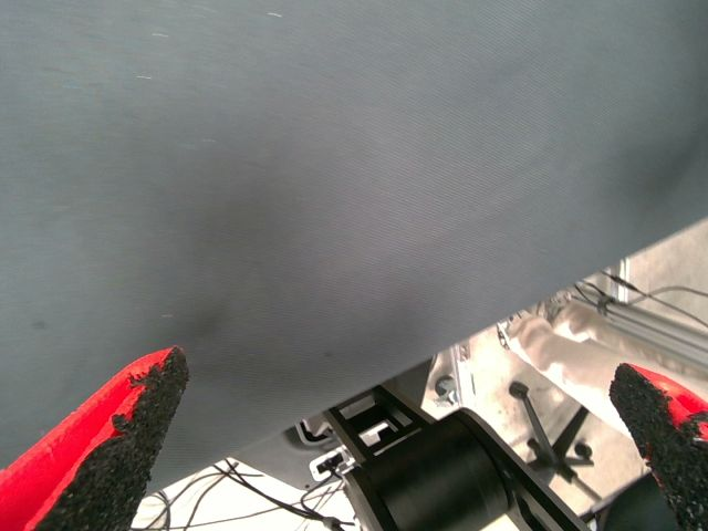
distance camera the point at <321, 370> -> 0.189 metres.
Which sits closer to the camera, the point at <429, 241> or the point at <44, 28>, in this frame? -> The point at <44, 28>.
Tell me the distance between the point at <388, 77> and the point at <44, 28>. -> 0.110 metres.
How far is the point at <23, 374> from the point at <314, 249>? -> 0.108 metres.
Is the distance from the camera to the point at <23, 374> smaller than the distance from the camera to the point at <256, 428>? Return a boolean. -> True
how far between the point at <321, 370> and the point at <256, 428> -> 0.037 metres.
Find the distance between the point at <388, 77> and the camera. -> 0.166 metres.
